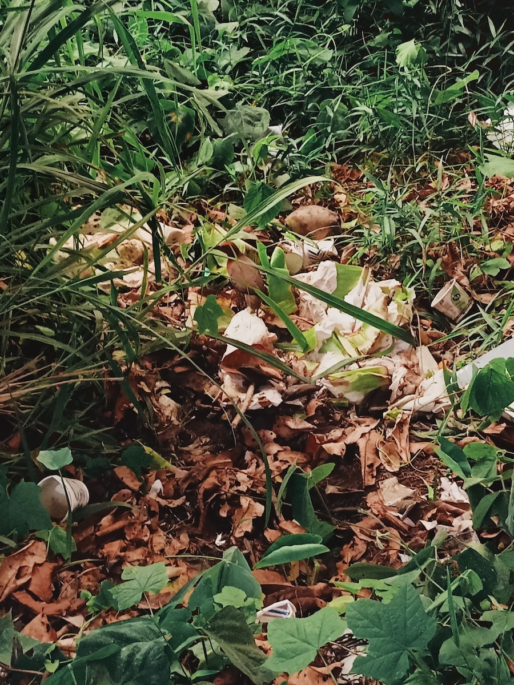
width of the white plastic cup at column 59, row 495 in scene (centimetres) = 6.1
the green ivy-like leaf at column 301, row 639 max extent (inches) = 4.1
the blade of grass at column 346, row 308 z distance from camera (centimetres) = 128.3
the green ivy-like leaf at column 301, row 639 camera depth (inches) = 41.5
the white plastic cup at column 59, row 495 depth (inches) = 50.3
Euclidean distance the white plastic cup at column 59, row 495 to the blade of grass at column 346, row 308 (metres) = 0.499
